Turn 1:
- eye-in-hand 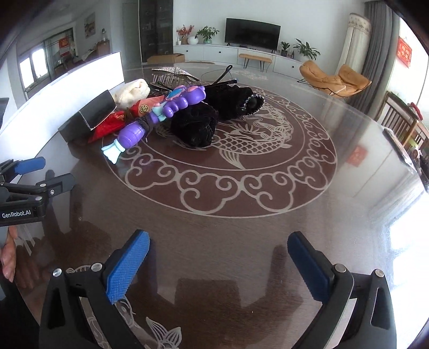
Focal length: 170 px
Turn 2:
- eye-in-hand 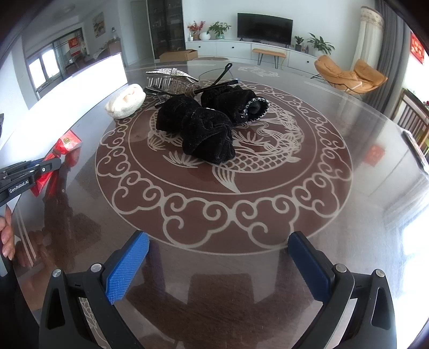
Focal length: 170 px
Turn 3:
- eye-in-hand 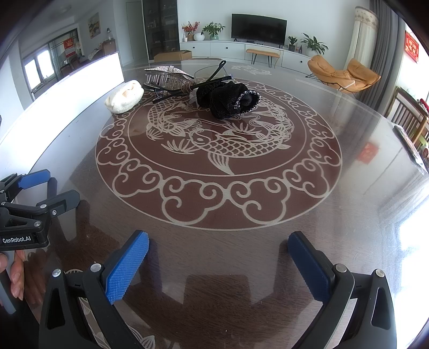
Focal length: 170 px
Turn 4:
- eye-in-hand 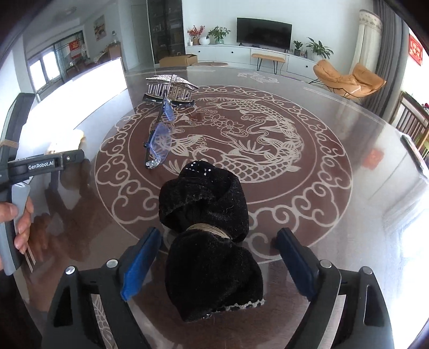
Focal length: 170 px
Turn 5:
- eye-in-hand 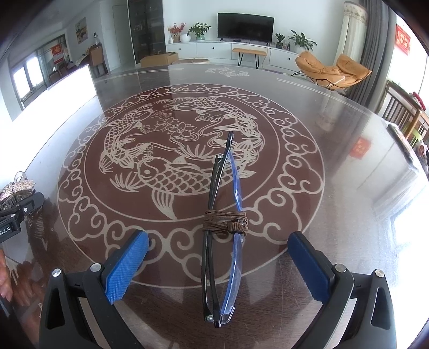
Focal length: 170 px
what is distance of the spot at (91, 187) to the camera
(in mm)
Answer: 140 millimeters
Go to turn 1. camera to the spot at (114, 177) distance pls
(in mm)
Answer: 147 millimeters
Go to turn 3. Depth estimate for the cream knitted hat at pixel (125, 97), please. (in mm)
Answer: 198 millimeters
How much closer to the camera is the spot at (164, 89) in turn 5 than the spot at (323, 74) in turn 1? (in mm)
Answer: 1084 millimeters
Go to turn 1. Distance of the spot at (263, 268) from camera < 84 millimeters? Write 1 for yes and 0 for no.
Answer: 0
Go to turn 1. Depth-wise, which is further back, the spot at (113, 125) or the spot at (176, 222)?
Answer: The spot at (113, 125)
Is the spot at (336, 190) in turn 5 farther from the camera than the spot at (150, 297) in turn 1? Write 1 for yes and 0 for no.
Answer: 1
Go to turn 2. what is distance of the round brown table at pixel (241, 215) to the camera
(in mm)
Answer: 127 millimeters
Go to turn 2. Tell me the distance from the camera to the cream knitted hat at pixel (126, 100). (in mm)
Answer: 191 millimeters
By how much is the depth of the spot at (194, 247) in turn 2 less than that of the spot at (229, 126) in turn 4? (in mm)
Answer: 95 millimeters
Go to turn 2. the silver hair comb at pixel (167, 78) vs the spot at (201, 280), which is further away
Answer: The silver hair comb at pixel (167, 78)
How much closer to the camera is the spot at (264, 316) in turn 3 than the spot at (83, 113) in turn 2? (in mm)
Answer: 183 millimeters
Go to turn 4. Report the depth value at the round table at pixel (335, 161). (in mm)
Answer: 171 millimeters
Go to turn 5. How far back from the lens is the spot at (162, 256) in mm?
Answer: 106 millimeters
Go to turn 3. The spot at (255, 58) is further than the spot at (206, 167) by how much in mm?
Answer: 1837 millimeters
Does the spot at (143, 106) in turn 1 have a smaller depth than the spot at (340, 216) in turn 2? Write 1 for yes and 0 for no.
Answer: 0
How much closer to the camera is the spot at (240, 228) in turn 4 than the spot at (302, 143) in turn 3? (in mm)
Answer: 80 millimeters
